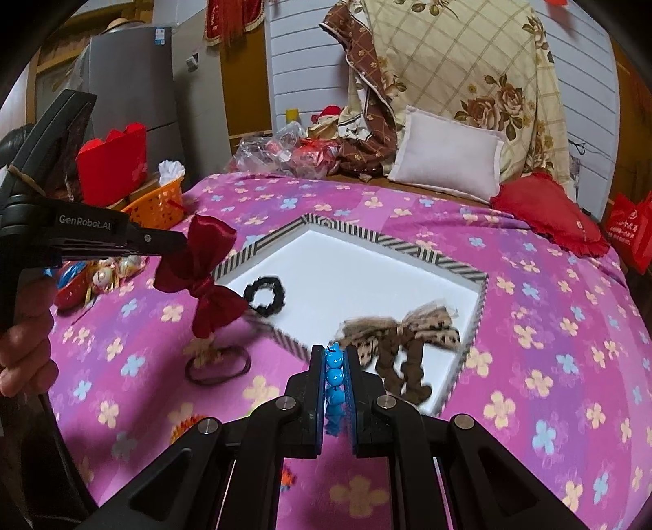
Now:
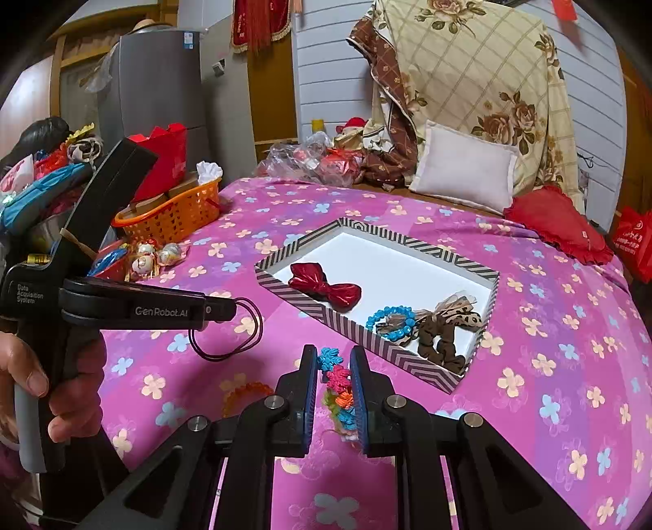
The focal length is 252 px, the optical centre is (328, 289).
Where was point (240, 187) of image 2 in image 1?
[208, 184]
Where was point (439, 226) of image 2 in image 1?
[418, 219]
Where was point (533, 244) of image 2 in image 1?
[524, 236]
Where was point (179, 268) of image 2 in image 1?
[138, 279]
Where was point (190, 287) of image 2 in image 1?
[146, 300]
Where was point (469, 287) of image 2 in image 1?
[451, 292]
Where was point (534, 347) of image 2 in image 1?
[527, 362]
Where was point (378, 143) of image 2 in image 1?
[354, 131]
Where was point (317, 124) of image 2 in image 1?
[291, 115]
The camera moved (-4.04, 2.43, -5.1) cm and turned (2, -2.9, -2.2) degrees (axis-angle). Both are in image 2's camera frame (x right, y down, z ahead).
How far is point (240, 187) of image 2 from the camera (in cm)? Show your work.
In image 1: (208, 184)
Lens distortion: too large to triangulate
Depth by eye: about 80.6 cm
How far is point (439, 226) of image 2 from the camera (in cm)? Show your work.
In image 1: (418, 219)
Lens distortion: too large to triangulate
Depth by eye: about 51.0 cm
